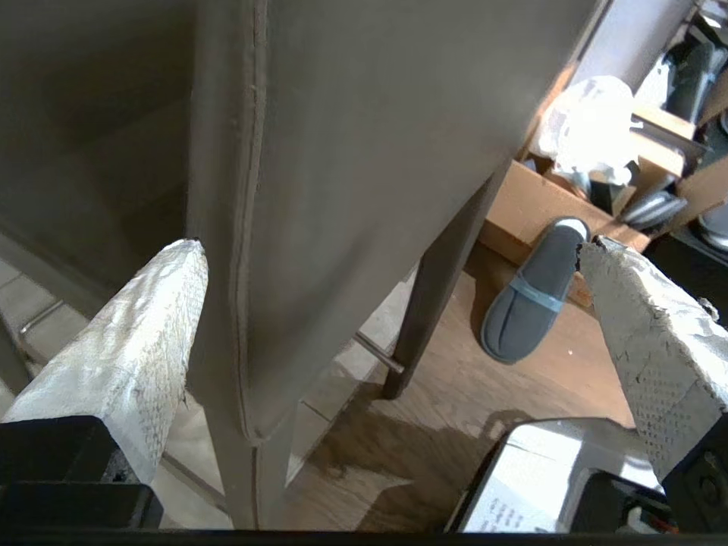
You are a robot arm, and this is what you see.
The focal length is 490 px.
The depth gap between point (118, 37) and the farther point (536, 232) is five hundred sixty-eight millimetres.
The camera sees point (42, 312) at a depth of eight hundred twenty-nine millimetres.
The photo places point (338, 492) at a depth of seven hundred forty-three millimetres.
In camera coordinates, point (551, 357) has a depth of one thousand six millimetres.
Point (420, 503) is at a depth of seven hundred sixty-one millimetres.
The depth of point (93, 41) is three hundred seventy-three millimetres.
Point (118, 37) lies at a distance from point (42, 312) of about six hundred twenty-eight millimetres.
